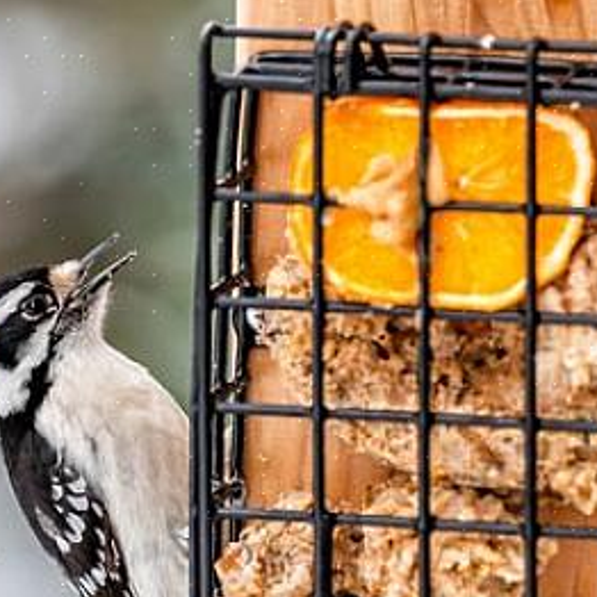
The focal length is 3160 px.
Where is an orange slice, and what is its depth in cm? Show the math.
Location: (452, 178)
Edge pixels: (292, 208), (591, 190)
Apparent size = sqrt((591 - 292)**2 + (208 - 190)**2) = 300 px
Actual size ~ 7.0 cm
Depth = focal length * actual size / apparent size = 3160 * 7.0 / 300 = 73.7 cm
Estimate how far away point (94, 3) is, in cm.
107.6
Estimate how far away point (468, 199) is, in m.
0.74
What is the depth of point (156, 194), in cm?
107.2
